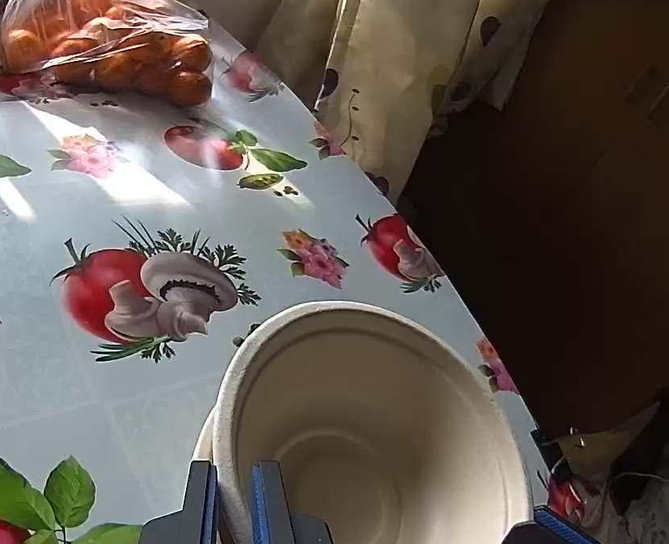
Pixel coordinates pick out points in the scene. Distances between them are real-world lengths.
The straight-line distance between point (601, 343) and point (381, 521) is 0.889 m.
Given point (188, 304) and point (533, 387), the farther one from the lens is point (533, 387).
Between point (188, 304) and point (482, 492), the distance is 0.180 m.
